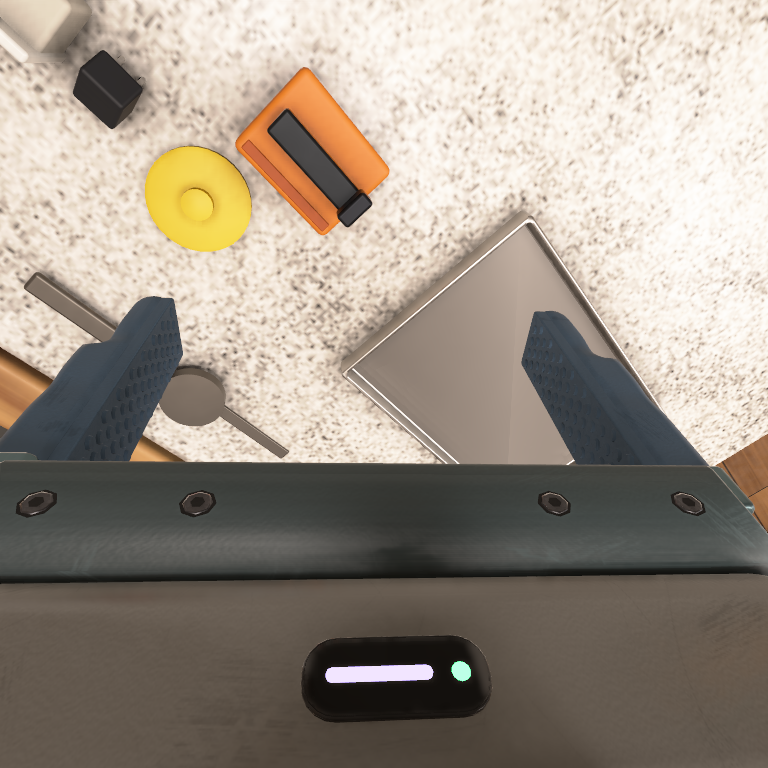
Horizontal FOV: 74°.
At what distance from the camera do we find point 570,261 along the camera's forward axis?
56.1cm

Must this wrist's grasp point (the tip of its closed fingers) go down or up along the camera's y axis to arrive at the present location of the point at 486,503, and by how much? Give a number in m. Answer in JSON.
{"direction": "down", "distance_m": 0.034}

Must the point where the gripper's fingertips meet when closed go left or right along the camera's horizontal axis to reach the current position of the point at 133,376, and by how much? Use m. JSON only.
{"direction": "left", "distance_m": 0.051}

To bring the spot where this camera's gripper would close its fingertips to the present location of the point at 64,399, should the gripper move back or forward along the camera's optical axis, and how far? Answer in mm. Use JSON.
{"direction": "back", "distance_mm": 57}

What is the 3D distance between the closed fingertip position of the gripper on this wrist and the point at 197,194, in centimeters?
36.6

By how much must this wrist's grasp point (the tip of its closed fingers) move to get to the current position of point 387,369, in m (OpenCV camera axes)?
(0.012, -0.001, 0.438)

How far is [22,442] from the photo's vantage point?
9.5 centimetres

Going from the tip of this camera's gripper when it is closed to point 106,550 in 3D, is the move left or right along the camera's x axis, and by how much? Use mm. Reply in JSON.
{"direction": "left", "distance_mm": 26}

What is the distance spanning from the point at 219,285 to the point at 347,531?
0.498 meters

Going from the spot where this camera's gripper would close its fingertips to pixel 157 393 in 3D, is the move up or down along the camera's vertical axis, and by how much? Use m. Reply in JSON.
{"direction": "down", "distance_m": 0.019}

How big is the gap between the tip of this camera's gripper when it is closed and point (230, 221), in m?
0.373

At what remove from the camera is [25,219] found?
465 mm

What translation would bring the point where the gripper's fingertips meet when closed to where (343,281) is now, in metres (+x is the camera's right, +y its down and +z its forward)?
(-0.035, -0.092, 0.375)

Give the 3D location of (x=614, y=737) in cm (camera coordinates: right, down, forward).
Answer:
(2.2, 3.4, 4.8)

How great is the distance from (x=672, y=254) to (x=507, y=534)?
615 mm

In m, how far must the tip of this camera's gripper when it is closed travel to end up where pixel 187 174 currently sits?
0.376

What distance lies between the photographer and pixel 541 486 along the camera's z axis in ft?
0.252

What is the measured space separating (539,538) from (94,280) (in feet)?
1.789

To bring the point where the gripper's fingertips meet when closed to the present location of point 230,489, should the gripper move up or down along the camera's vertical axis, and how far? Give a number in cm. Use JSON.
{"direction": "down", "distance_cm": 3.2}

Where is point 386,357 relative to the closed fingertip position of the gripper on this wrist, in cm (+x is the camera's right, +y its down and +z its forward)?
(1.1, -1.4, 42.9)
